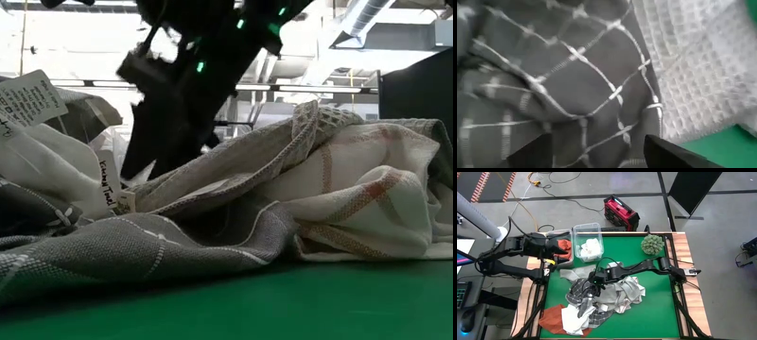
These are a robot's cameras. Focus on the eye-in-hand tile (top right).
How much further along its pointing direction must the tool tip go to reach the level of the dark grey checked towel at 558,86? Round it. 2 centimeters
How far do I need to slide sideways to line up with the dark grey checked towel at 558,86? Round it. Left 2 centimeters
